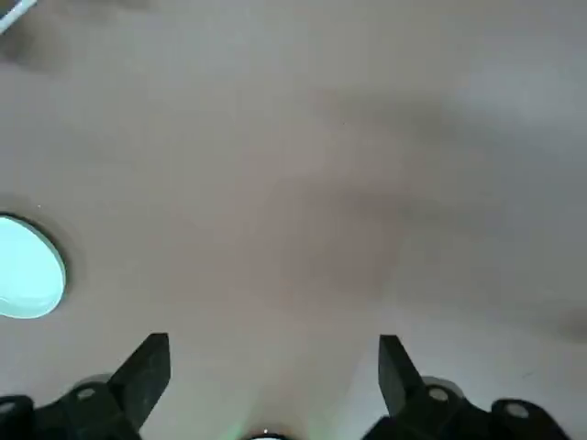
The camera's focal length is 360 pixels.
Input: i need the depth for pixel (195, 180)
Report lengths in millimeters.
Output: About 497 millimeters
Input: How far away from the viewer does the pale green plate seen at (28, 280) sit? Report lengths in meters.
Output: About 0.580 meters
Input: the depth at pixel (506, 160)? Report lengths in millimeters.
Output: About 458 millimeters
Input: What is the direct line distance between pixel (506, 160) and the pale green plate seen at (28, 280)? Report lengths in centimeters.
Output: About 74.3 centimeters
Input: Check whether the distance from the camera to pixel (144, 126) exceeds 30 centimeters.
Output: Yes
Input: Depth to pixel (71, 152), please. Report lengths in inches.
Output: About 19.4 inches
